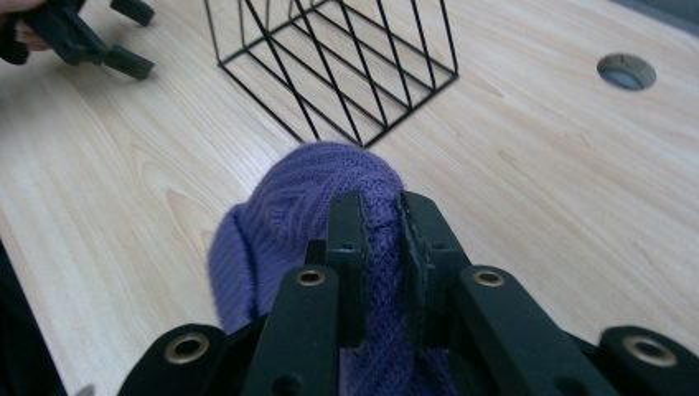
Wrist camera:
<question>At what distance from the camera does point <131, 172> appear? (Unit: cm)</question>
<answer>32.3 cm.</answer>
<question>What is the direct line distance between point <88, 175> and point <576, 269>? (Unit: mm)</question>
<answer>412 mm.</answer>
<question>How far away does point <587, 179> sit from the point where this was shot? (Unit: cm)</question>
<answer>28.4 cm.</answer>
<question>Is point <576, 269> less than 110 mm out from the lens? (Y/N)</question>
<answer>N.</answer>
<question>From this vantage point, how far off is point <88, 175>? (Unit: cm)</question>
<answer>32.5 cm.</answer>
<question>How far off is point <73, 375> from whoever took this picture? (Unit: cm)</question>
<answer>24.5 cm.</answer>
